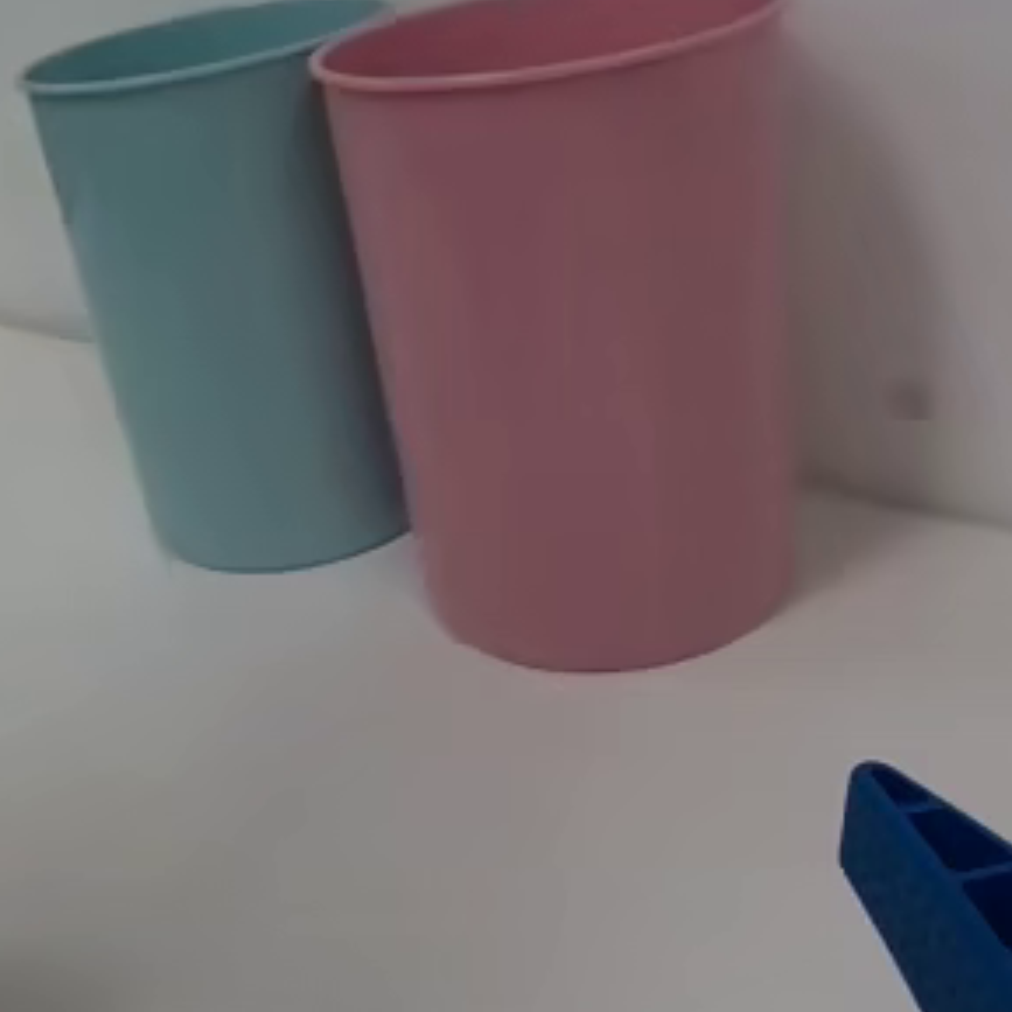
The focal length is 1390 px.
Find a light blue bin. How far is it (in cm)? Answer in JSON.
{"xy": [201, 204], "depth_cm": 53.2}
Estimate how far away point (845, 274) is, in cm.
53.9
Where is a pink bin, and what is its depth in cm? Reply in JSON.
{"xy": [576, 260], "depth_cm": 43.0}
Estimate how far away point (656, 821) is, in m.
0.429
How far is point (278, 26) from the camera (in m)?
0.645
